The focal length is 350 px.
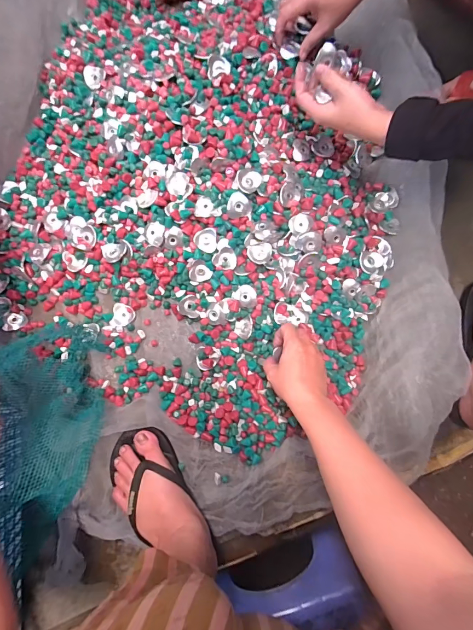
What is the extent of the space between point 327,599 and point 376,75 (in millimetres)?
789

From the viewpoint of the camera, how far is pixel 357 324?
555 mm

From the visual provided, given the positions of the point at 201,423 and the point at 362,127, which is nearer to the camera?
the point at 362,127

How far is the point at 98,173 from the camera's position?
0.537 m

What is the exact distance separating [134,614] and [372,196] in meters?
0.597

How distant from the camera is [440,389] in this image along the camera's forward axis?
0.479m

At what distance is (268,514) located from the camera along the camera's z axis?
0.512 m

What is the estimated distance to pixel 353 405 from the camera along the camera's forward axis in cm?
52.2

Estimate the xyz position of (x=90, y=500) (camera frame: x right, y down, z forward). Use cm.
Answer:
(-20.8, 26.5, 50.4)

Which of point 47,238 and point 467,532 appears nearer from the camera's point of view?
point 47,238

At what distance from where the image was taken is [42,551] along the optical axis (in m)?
0.505

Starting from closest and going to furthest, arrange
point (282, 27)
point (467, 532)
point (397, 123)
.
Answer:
point (397, 123)
point (282, 27)
point (467, 532)

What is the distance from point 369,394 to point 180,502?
29.8 cm

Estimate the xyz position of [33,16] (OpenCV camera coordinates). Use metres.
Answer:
(-0.317, -0.465, 0.550)

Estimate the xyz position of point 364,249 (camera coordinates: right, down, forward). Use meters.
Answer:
(0.201, -0.102, 0.551)

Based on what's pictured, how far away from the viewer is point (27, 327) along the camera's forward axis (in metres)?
0.544

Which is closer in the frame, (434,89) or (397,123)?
(397,123)

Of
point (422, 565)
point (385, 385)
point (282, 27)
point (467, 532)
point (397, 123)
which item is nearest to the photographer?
point (422, 565)

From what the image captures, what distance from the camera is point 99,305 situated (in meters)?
0.557

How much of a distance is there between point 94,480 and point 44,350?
211mm

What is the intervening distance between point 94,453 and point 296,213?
1.543ft

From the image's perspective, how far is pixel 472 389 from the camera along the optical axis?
0.511m

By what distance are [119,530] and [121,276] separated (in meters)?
0.372
